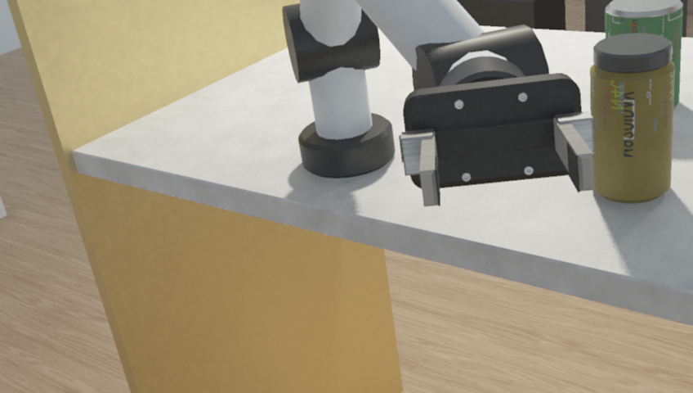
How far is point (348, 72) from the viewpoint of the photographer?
81.1 cm

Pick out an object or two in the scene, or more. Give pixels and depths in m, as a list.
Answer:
- jar [632,116]: 0.673 m

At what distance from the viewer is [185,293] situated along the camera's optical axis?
1.205 metres

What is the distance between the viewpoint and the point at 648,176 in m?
0.695

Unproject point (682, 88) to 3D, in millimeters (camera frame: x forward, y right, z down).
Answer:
(925, 368, -118)

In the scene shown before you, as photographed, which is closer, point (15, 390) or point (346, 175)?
point (346, 175)

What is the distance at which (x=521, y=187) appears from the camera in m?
0.769

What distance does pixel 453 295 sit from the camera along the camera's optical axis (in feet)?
6.660

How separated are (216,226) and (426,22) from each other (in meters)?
0.691

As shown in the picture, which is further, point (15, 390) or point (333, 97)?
point (15, 390)

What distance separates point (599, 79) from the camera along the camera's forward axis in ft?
2.224

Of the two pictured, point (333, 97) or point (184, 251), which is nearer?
point (333, 97)

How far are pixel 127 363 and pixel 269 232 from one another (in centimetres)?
30.4

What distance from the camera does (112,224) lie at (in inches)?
42.57

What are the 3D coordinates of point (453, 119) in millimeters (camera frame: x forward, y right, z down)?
(460, 58, -42)

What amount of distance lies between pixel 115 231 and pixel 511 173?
735 millimetres

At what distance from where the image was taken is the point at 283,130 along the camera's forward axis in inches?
38.53

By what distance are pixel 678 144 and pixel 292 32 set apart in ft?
1.245
